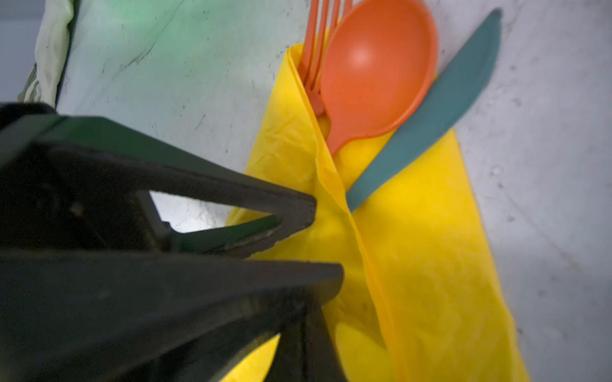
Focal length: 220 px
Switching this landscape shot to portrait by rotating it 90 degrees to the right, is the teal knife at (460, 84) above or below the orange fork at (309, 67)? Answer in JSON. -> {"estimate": "below"}
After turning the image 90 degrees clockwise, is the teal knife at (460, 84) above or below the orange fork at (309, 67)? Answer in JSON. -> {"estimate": "below"}
